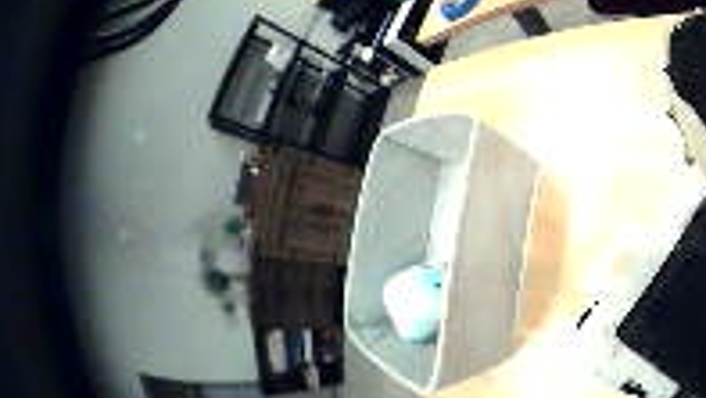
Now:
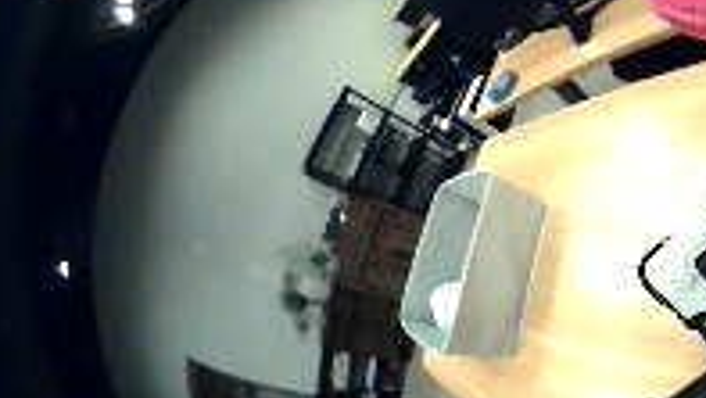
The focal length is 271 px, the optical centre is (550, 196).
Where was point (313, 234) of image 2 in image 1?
[225, 198]
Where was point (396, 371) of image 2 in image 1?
[331, 338]
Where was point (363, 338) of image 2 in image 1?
[293, 310]
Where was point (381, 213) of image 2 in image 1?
[296, 163]
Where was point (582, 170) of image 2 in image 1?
[586, 116]
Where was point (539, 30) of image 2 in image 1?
out of view
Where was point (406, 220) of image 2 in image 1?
[324, 169]
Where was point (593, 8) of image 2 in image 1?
out of view
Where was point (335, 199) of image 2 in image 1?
[244, 152]
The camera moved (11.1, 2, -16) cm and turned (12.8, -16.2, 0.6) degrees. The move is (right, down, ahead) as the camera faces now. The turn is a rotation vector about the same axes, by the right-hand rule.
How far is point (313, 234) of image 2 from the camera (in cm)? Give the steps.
Match in image 1: (225, 198)
Lens distortion: too large to triangulate
Estimated depth ~ 194.4 cm
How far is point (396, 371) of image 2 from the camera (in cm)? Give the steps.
Match in image 1: (331, 338)
Lens distortion: too large to triangulate
Estimated depth ~ 214.6 cm
